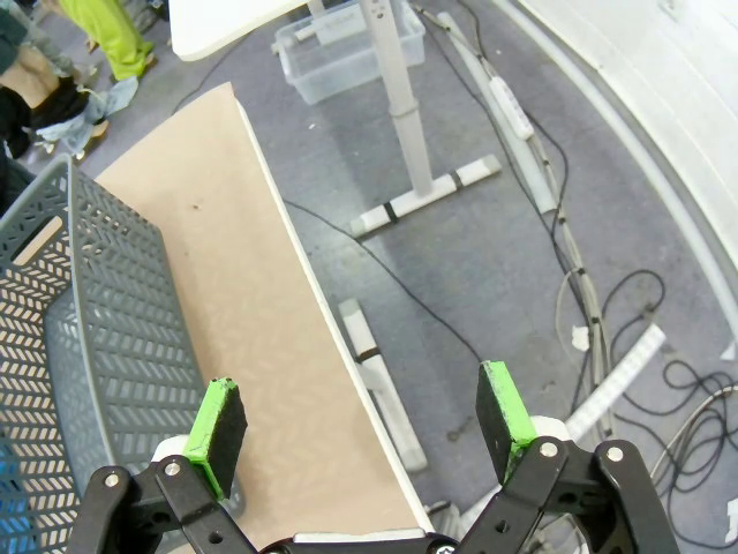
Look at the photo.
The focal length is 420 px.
Given 0.79 meters, is the surface at x=142, y=69 nearer the camera than that? Nope.
Checking: how far is the surface at x=429, y=261 from my camera right now? The surface at x=429, y=261 has a depth from the camera of 1.21 meters.
Distance of the surface at x=492, y=166 from the lens? The distance between the lens and the surface at x=492, y=166 is 1.22 meters.
The surface at x=391, y=368 is how far from the camera? The surface at x=391, y=368 is at a depth of 1.16 meters.
Tell me the distance from the viewpoint to the surface at x=496, y=117. The surface at x=496, y=117 is at a depth of 1.28 meters.
Can you tell how far the surface at x=93, y=124 is from the camera? The camera is separated from the surface at x=93, y=124 by 1.78 meters.
